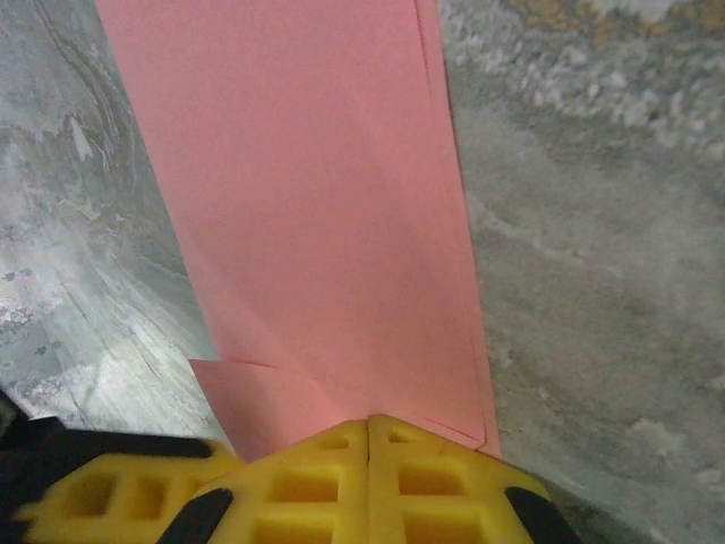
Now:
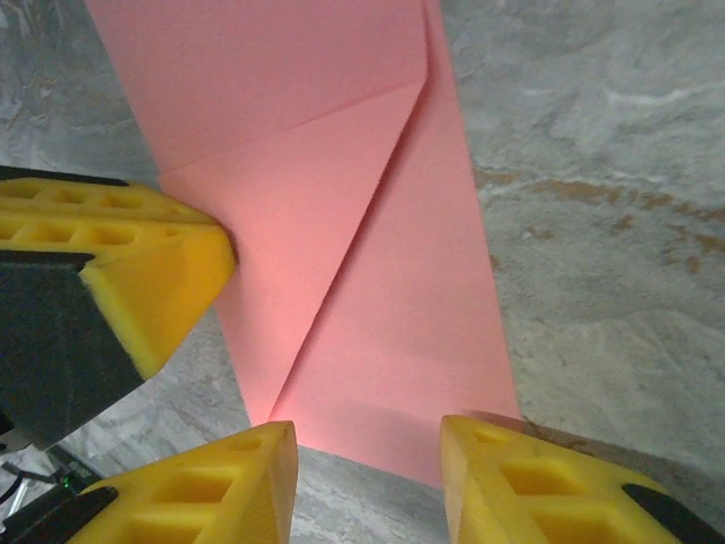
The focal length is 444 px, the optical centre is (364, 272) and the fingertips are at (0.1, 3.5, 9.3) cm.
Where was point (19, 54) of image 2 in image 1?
[101, 181]
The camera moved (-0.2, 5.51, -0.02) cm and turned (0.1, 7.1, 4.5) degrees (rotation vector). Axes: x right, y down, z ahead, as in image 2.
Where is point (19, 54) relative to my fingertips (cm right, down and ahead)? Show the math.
Match in image 1: (101, 181)
Lens distortion: small
With the camera's turn undone = (101, 181) rotated by (-0.1, -7.1, -4.5) degrees = (13, 199)
Shift in y = 199 - 54 = 145 px
Pixels from centre = 199 - 272 = -73 px
Depth = (focal length * move down - pixels from centre * move ahead) / shift = (444 * 5.51 - (-73) * (-0.02)) / 145 = (2446.44 - 1.46) / 145 = 2444.98 / 145 = 16.9 cm
Right of the camera: about -13.3 cm
Down from the camera: about -8.4 cm
From the fingertips = (right, down, depth) - fingertips = (-13.3, -8.4, 16.9) - (0.1, 3.5, 9.3) = (-13.4, -11.9, 7.6) cm
Between the fingers? no
